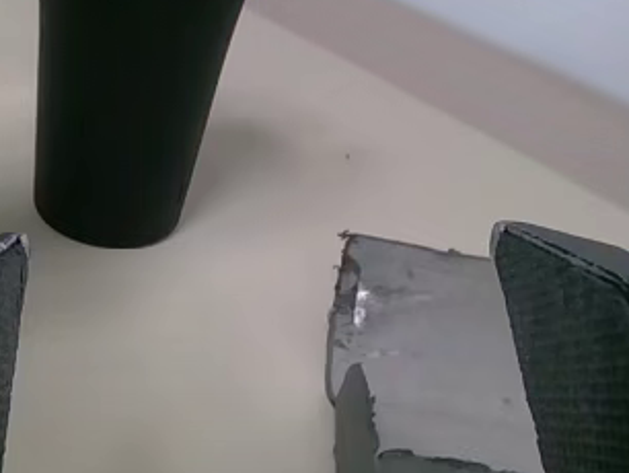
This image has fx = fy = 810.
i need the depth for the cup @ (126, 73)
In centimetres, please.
Around 25.8 cm

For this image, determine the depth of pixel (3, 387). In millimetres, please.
Around 88 mm

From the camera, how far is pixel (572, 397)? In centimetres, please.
Around 8.8 cm

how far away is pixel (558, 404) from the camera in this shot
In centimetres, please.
Around 9.2 cm

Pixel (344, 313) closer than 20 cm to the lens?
No

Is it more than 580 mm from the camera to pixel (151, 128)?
No

